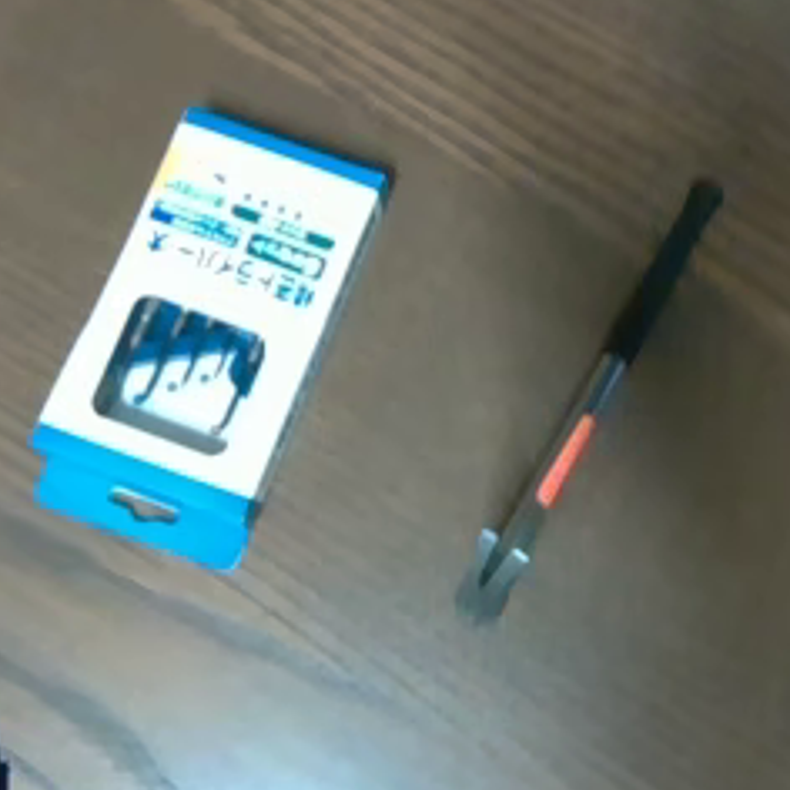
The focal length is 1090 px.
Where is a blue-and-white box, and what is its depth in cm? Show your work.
Pixel: (175, 400)
Edge pixels: (121, 532), (280, 142)
Span in pixels = √((280 − 121)² + (532 − 142)²) = 421 px
Real span ≈ 14.9 cm
Distance from the camera = focal length × real span ÷ span in pixels = 1090 × 14.9 ÷ 421 = 38.6 cm
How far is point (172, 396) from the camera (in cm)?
37.7
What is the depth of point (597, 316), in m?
0.410
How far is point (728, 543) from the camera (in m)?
0.395
